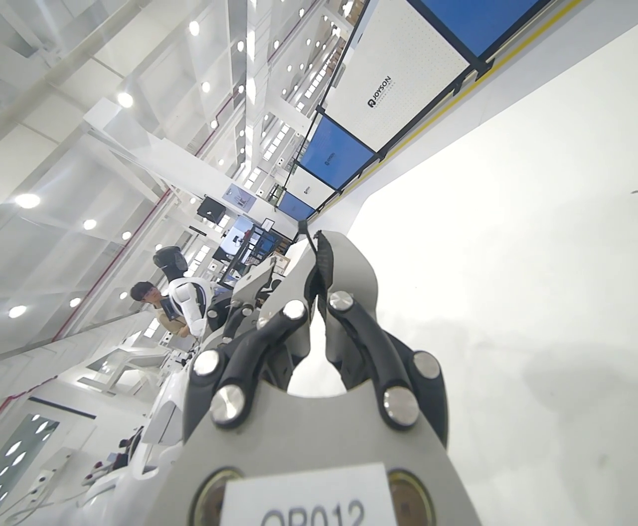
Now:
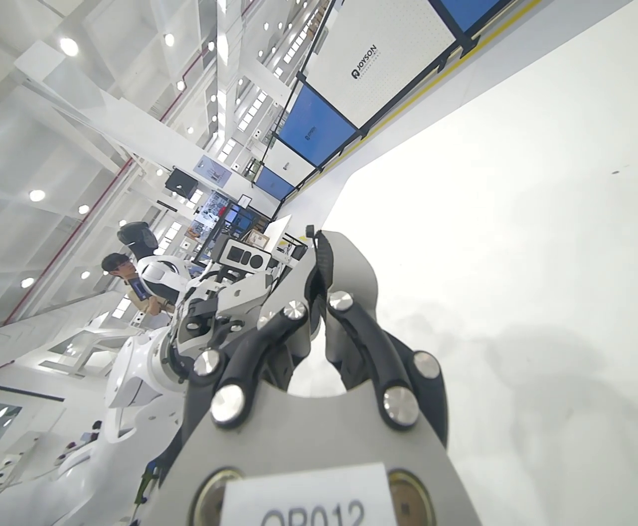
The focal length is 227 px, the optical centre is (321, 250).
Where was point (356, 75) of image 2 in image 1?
[372, 104]
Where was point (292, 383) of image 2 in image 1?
hidden
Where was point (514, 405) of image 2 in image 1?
[535, 435]
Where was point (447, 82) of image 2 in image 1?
[463, 104]
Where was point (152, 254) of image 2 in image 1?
[182, 276]
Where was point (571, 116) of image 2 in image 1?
[580, 134]
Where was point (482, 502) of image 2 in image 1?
out of view
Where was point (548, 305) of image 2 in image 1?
[567, 326]
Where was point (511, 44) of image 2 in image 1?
[527, 63]
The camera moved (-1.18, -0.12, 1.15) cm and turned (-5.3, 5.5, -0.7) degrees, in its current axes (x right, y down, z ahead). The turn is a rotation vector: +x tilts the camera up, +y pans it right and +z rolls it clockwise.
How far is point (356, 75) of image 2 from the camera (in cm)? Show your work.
Same point in image 1: (372, 104)
Lens distortion: small
Corrected for the turn = (372, 104) rotated by (5.3, -5.5, 0.7) degrees = (354, 76)
Parallax in x = 354 - 356 = -2 px, too small to triangulate
Estimated depth ~ 232.2 cm
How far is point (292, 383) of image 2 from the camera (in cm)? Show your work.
Same point in image 1: hidden, so can't triangulate
Estimated depth ~ 38.5 cm
